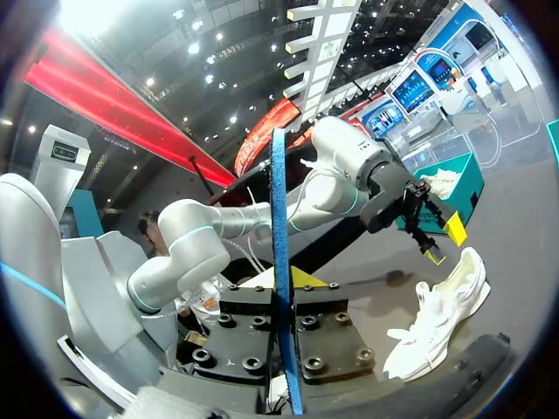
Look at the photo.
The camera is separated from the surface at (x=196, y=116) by 17 feet.
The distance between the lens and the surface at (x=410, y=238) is 2 feet.
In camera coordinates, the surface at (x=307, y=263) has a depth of 9 feet.
